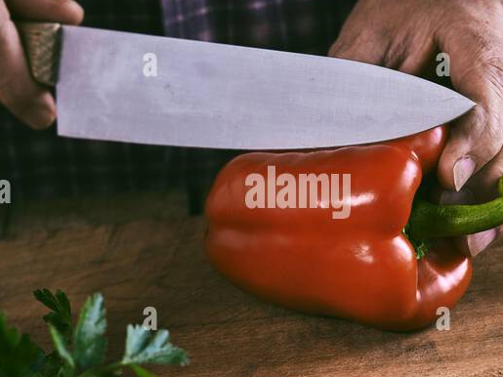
What's the straight distance from the chef knife located at (x=223, y=91) over to the red bell pepper located at (x=348, y=231), in cm? Leave out the unit.
8.8
Under 50 centimetres from the camera, the red bell pepper located at (x=348, y=231)? True or false?
False
In three-dimensional space, how far apart are the spot at pixel (x=156, y=68) and the spot at pixel (x=327, y=325), in cm? Leave out the unit.
14.4
Tell me the distance from the camera to the chef knife located at (x=223, y=91). Measure in cm. Leave out the unit.
79.6
